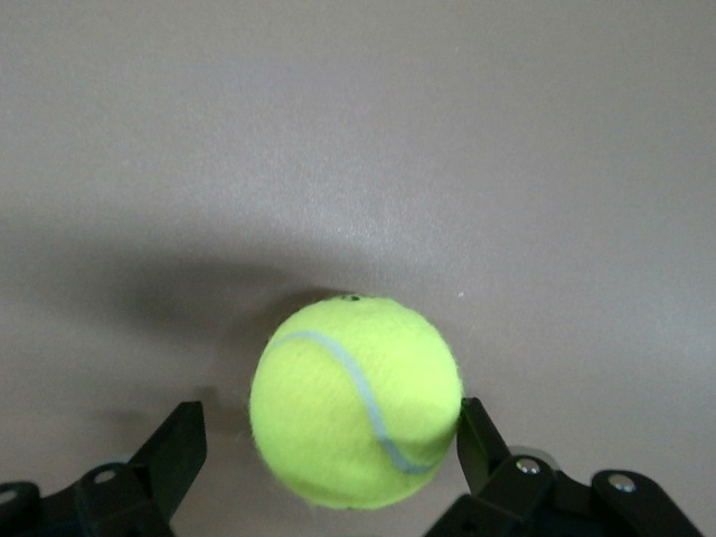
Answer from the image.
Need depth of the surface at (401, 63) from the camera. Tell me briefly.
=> Somewhere near 0.165 m.
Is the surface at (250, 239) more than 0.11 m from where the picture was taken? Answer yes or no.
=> Yes
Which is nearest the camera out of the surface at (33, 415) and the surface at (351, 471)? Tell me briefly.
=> I'd say the surface at (351, 471).
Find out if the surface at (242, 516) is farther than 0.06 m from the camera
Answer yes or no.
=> Yes
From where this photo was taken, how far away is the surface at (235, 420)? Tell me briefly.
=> The depth is 0.159 m.
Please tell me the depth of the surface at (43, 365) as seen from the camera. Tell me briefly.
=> The camera is 0.149 m from the surface at (43, 365).
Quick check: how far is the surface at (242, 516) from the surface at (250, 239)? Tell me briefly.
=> Straight line: 0.103 m.
